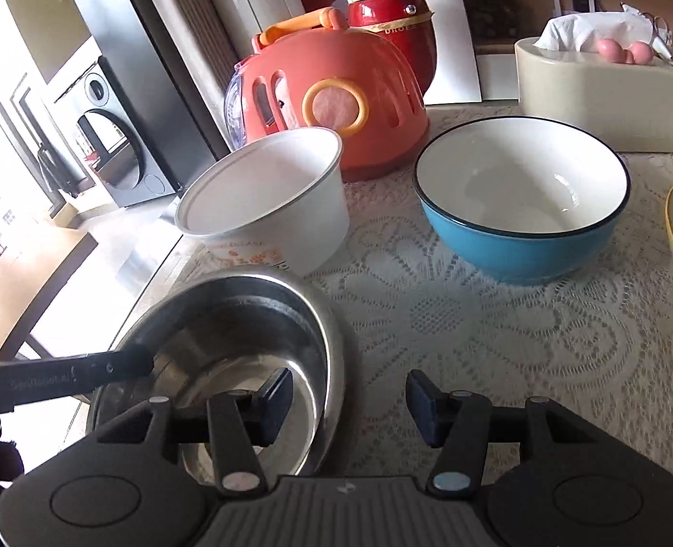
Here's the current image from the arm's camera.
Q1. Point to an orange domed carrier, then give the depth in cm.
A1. 332,99, 29 centimeters

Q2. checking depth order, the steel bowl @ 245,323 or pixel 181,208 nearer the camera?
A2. the steel bowl @ 245,323

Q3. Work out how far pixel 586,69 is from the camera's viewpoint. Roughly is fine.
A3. 22 centimeters

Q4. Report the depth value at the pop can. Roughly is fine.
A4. not in view

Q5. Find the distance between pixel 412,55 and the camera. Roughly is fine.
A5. 96 centimeters

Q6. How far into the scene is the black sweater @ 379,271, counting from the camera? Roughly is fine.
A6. no black sweater in this image

